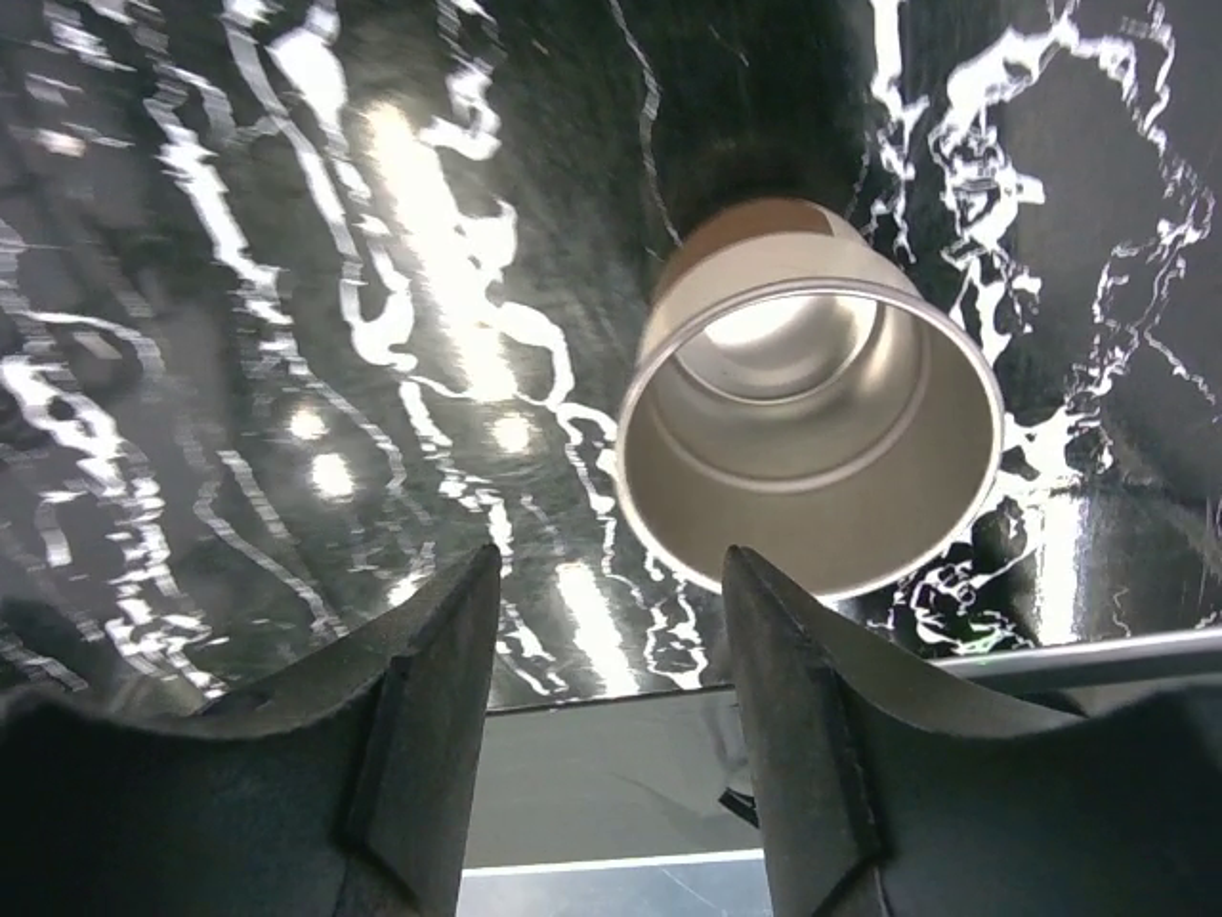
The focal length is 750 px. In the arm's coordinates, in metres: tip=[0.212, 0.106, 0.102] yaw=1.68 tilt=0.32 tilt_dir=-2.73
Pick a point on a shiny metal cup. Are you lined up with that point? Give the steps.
Shiny metal cup: at (812, 415)
Spot straight below the gripper: (617, 515)
Gap right in the picture ≈ 0.051 m
Gap up in the picture ≈ -0.012 m (measured parallel to the ground, though from here the point appears above the landing spot)
Picture right, in the arm's axes = (cos(yaw), sin(yaw)) = (cos(1.68), sin(1.68)) = (-0.109, 0.994)
Picture up, in the arm's axes = (-sin(yaw), cos(yaw)) = (-0.994, -0.109)
Move = gap right × picture right + gap up × picture up = 0.051 × (-0.109, 0.994) + (-0.012) × (-0.994, -0.109) = (0.006, 0.052) m
New position = tip + move = (0.212, 0.106) + (0.006, 0.052) = (0.218, 0.158) m
Distance to move = √(0.006² + 0.052²) = 0.052 m
Lined up (within 0.02 m)? 0.052 ≥ 0.02, so no
